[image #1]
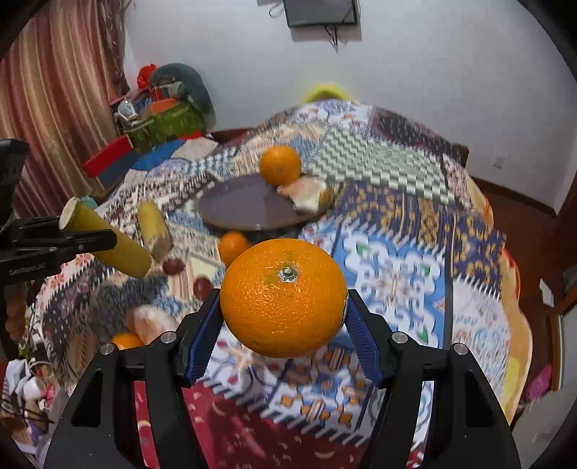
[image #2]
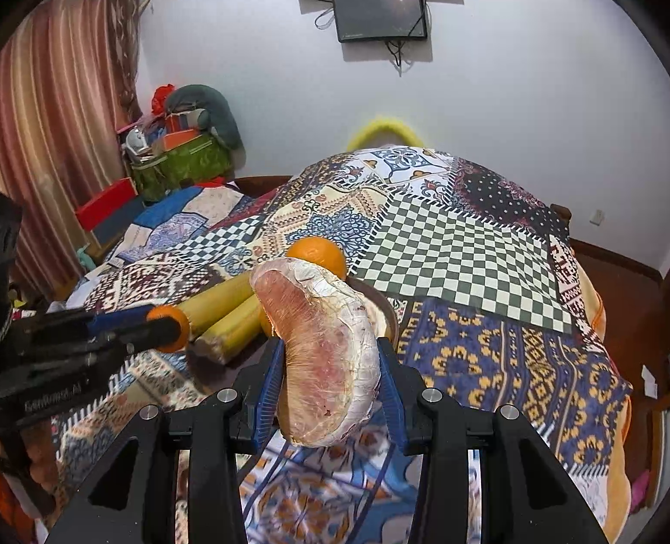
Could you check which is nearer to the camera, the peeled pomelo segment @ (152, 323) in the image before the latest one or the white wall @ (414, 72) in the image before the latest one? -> The peeled pomelo segment.
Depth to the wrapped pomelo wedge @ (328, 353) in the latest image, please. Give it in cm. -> About 10.4 centimetres.
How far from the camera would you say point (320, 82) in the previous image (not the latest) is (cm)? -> About 110.4 centimetres.
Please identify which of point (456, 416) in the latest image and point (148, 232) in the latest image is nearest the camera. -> Point (456, 416) in the latest image.
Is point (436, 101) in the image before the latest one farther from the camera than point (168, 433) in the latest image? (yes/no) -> Yes.
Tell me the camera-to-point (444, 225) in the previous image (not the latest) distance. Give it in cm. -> About 21.6 centimetres.
